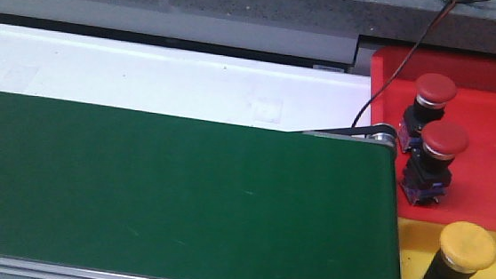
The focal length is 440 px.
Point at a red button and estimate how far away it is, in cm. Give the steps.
Location: (436, 88)
Opposite edges: (417, 87), (456, 87)
Size in pixels = 456 - 417 = 39 px
Physical size ~ 3.5 cm
Depth = focal length * physical size / size in pixels = 440 * 3.5 / 39 = 39.5 cm
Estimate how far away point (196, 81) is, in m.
0.510
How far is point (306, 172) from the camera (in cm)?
33.7
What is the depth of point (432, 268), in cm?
32.7
